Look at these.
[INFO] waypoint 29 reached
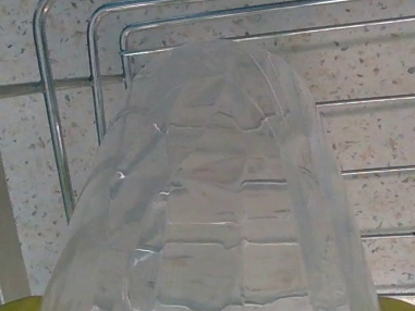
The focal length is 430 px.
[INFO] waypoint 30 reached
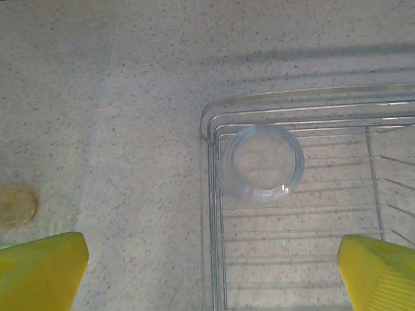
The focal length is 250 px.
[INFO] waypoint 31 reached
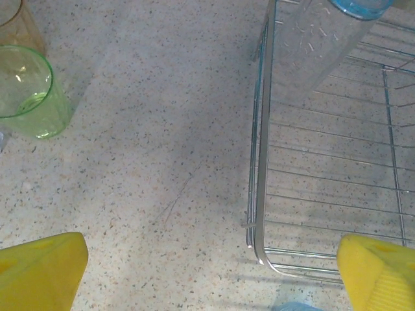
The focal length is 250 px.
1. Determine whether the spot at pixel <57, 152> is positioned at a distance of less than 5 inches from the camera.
no
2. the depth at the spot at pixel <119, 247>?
10.5 inches
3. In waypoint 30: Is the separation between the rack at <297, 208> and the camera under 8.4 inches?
no
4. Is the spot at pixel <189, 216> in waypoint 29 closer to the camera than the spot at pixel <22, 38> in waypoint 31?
yes
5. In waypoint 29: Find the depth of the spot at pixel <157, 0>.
7.9 inches
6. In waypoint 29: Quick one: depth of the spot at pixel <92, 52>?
8.2 inches
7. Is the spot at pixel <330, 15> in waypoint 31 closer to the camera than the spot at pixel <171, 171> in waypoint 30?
yes
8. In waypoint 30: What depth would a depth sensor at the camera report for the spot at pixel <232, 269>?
13.1 inches
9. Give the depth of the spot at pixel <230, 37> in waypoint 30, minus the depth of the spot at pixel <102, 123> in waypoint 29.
6.9 inches
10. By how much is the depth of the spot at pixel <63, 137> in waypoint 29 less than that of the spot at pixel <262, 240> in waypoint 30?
4.6 inches
